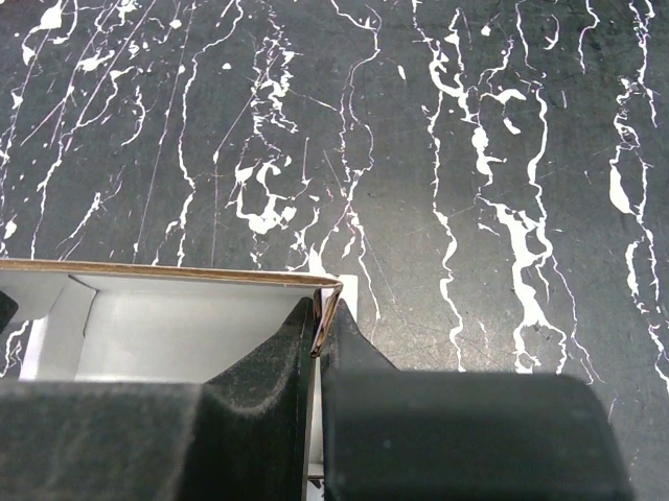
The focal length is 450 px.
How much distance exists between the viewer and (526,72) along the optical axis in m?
0.257

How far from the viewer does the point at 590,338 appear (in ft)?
0.670

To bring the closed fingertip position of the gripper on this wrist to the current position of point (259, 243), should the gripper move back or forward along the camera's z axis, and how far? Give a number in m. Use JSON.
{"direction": "forward", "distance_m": 0.079}

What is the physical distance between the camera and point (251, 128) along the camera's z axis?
252 mm

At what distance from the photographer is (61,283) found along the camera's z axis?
0.625 feet

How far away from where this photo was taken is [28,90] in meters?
0.268

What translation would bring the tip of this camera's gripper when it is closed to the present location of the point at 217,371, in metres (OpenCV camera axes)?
(-0.048, 0.035, 0.056)

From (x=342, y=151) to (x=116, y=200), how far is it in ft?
0.401

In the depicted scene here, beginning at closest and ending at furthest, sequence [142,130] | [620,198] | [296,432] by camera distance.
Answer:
[296,432]
[620,198]
[142,130]

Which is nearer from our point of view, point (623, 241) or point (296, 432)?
point (296, 432)

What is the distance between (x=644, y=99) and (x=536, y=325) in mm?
148

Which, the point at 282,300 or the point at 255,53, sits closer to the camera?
the point at 282,300

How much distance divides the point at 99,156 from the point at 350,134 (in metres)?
0.138

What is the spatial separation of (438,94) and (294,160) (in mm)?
90

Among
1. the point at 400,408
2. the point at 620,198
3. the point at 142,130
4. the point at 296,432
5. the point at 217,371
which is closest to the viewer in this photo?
the point at 400,408

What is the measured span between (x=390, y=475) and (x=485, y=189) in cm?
22.1

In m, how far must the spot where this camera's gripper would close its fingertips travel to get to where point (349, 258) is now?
0.077

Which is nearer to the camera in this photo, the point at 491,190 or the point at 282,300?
the point at 282,300

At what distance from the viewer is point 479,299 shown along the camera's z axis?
0.213 m

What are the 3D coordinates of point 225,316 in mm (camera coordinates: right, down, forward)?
(-50, 30, 209)

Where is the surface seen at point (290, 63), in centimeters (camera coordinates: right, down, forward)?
(-2.6, -11.0, 26.6)

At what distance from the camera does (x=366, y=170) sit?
0.239 m

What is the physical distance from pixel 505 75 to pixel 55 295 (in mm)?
253

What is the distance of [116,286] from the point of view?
0.208m

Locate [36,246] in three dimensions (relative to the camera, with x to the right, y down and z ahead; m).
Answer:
(-0.153, -0.002, 0.233)

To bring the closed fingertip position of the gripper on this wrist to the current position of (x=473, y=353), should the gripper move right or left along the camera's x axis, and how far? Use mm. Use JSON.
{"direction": "right", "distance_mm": 68}

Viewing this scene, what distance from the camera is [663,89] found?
24.9 cm
